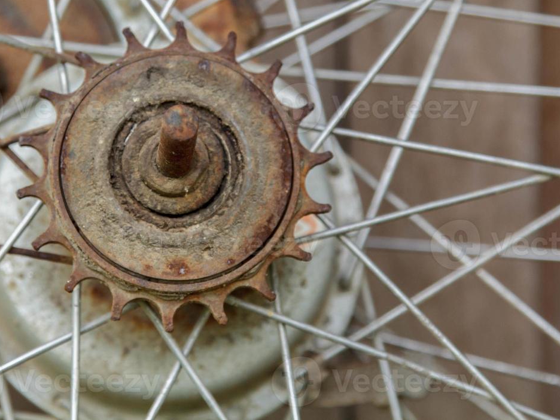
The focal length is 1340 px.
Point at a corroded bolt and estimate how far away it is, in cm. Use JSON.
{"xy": [177, 140], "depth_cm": 33.0}
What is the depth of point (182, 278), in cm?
34.9
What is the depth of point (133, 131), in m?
0.359
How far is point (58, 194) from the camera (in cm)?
35.0
